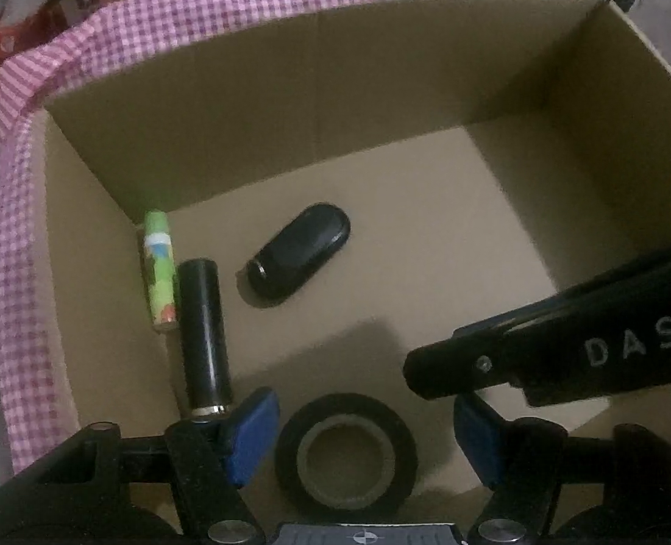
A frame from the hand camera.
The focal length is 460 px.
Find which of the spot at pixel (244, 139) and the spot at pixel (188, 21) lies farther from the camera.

spot at pixel (188, 21)

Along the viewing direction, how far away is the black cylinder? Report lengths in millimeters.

210

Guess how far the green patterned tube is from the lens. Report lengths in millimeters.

222

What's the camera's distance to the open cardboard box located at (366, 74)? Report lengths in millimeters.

215

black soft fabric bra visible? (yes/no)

no

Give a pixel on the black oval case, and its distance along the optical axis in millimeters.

(300, 255), 231 mm

